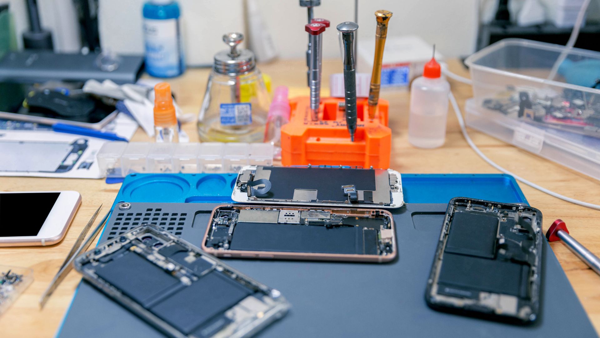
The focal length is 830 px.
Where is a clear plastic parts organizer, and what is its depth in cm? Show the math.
Location: (180, 157)
Endpoints: (97, 159), (272, 154)
Apparent size = sqrt((272 - 97)**2 + (159 - 154)**2) = 175 px
Actual size ~ 15.8 cm
Distance = focal length * actual size / apparent size = 830 * 15.8 / 175 = 74.9 cm
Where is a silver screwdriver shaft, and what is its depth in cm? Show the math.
Location: (349, 74)
Endpoints: (347, 21), (352, 141)
Apparent size = sqrt((352 - 347)**2 + (141 - 21)**2) = 120 px
Actual size ~ 10.1 cm
Distance = focal length * actual size / apparent size = 830 * 10.1 / 120 = 69.9 cm
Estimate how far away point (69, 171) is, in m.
0.756
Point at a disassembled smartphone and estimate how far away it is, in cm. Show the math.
Location: (180, 285)
Endpoints: (81, 255), (277, 318)
Apparent size = sqrt((277 - 81)**2 + (318 - 255)**2) = 206 px
Actual size ~ 14.6 cm
Distance = focal length * actual size / apparent size = 830 * 14.6 / 206 = 58.8 cm
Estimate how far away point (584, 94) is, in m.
0.760
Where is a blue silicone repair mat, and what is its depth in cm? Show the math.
Location: (227, 183)
Endpoints: (119, 192), (517, 186)
Apparent size = sqrt((517 - 119)**2 + (192 - 186)**2) = 398 px
Actual size ~ 34.8 cm
Distance = focal length * actual size / apparent size = 830 * 34.8 / 398 = 72.6 cm
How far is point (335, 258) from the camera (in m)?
0.621
